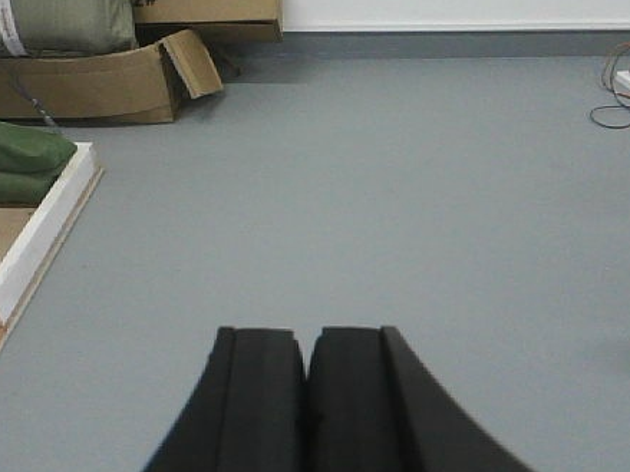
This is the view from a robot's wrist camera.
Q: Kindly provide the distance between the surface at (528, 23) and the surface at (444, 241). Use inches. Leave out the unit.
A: 51.1
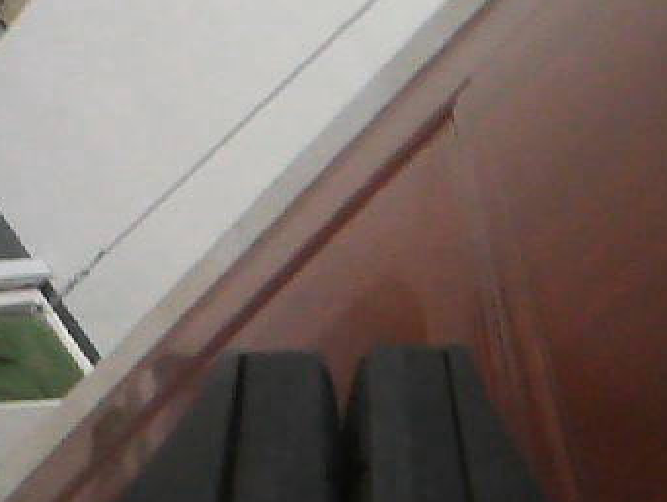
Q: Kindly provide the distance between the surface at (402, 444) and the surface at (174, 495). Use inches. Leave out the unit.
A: 0.8
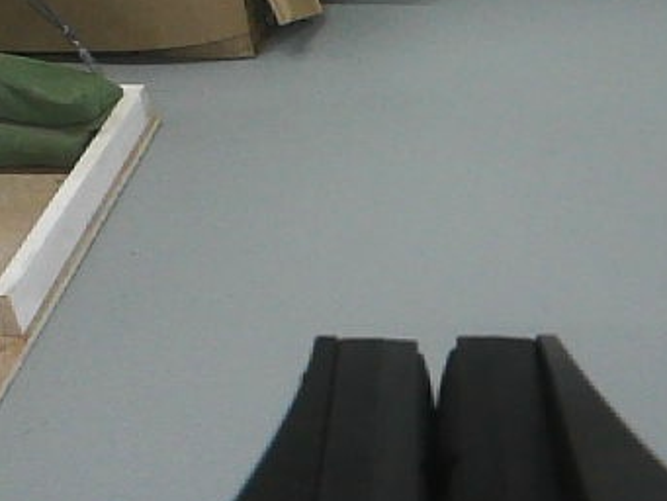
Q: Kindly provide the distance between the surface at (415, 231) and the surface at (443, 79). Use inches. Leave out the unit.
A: 22.9
